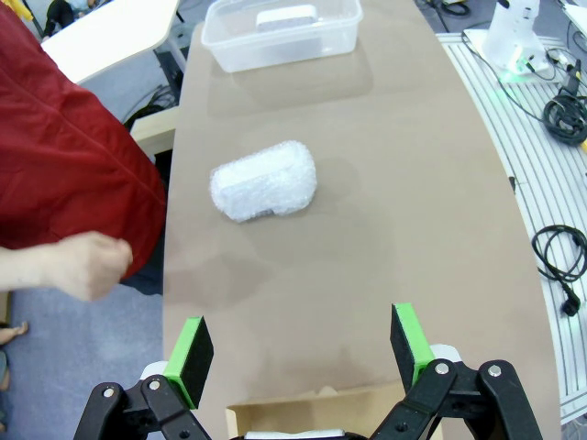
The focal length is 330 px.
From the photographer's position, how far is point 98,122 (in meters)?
0.55

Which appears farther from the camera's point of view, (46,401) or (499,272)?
(46,401)

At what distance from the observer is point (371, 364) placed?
1.379 feet

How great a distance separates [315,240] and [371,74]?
0.37 m

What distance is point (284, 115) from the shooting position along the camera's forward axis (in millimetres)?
604

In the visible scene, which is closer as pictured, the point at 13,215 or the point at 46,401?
the point at 13,215

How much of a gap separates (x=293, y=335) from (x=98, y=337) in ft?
5.00

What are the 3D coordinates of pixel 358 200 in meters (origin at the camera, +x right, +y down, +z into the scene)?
(0.098, -0.040, 0.515)

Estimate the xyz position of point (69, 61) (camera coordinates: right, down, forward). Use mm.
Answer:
(-827, -597, 908)

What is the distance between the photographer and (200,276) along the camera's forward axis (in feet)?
1.67

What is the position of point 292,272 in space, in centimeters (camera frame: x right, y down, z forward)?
(-0.5, 7.0, 48.8)

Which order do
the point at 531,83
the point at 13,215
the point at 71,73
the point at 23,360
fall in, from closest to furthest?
the point at 13,215
the point at 531,83
the point at 71,73
the point at 23,360

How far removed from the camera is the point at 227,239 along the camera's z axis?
525 mm

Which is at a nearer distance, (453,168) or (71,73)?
(453,168)

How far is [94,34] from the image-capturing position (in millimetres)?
947

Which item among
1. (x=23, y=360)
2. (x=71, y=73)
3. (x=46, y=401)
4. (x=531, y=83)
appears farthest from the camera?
(x=23, y=360)

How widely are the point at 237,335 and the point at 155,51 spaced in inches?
64.07

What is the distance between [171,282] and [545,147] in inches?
34.36

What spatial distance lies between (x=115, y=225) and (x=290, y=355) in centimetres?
42.5

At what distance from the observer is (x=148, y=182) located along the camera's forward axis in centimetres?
71.2

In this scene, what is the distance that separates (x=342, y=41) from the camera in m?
0.61

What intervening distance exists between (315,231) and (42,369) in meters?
2.01

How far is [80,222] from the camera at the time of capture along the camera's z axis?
521 mm
